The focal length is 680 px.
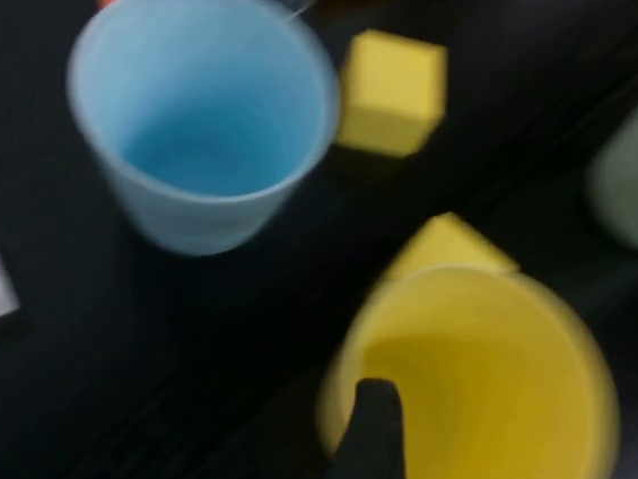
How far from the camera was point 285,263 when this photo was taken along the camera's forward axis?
1.005ft

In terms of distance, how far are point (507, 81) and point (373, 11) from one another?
8.2 centimetres

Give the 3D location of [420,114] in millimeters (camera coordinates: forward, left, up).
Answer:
(304, -45, 55)

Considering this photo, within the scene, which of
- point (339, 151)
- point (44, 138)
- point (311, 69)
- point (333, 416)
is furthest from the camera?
point (339, 151)

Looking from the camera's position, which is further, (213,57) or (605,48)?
(605,48)

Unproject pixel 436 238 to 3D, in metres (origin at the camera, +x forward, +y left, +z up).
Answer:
(0.285, -0.049, 0.000)

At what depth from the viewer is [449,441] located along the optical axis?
259mm

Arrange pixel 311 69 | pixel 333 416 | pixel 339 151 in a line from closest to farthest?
1. pixel 311 69
2. pixel 333 416
3. pixel 339 151

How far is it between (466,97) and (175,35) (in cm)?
18.0

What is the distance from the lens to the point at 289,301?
0.30 meters

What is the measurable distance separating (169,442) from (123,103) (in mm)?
128

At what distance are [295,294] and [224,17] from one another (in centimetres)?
12.1

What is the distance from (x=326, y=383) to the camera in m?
0.29

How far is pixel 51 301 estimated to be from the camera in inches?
11.03

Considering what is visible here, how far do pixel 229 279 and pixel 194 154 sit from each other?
0.06 meters

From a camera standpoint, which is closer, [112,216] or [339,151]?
[112,216]

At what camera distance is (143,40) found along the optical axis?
0.750ft

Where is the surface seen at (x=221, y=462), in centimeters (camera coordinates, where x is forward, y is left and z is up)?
(26.6, 3.8, -8.7)

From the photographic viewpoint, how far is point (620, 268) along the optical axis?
13.33 inches

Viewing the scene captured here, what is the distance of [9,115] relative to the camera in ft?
1.02

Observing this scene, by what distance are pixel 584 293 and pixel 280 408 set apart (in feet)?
0.52

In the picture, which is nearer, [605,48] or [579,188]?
[579,188]

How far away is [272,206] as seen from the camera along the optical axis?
0.23 meters
